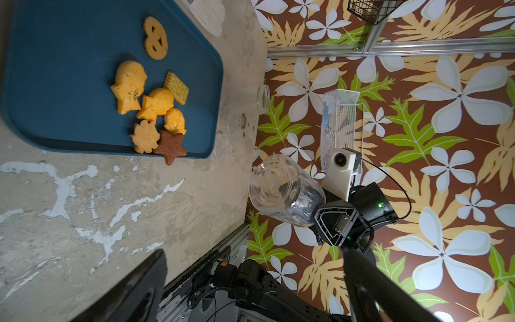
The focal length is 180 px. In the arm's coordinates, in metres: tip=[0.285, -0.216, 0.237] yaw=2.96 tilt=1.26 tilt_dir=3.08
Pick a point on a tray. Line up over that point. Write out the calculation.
Tray: at (72, 40)
Spot straight below the gripper: (19, 193)
Gap right in the picture ≈ 0.070 m
Gap up in the picture ≈ 0.123 m
Picture right, in the arm's axes = (cos(yaw), sin(yaw)) = (cos(2.96), sin(2.96)) = (-0.984, 0.181)
Picture up, in the arm's axes = (-sin(yaw), cos(yaw)) = (-0.181, -0.984)
Move = gap right × picture right + gap up × picture up = 0.070 × (-0.984, 0.181) + 0.123 × (-0.181, -0.984) = (-0.091, -0.108) m
New position = tip + move = (0.285, -0.216) + (-0.091, -0.108) = (0.194, -0.324) m
Length of the move = √((-0.091)² + (-0.108)²) = 0.141 m
Lined up to begin with (within 0.02 m)? 0.141 ≥ 0.02, so no
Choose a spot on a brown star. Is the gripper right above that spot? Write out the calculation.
Brown star: at (170, 149)
Spot straight below the gripper: (19, 193)
Gap right in the picture ≈ 0.150 m
Gap up in the picture ≈ -0.003 m
Picture right, in the arm's axes = (cos(yaw), sin(yaw)) = (cos(2.96), sin(2.96)) = (-0.984, 0.181)
Picture up, in the arm's axes = (-sin(yaw), cos(yaw)) = (-0.181, -0.984)
Move = gap right × picture right + gap up × picture up = 0.150 × (-0.984, 0.181) + (-0.003) × (-0.181, -0.984) = (-0.147, 0.030) m
New position = tip + move = (0.285, -0.216) + (-0.147, 0.030) = (0.138, -0.186) m
Length of the move = √((-0.147)² + 0.030²) = 0.150 m
Lined up (within 0.02 m)? 0.150 ≥ 0.02, so no
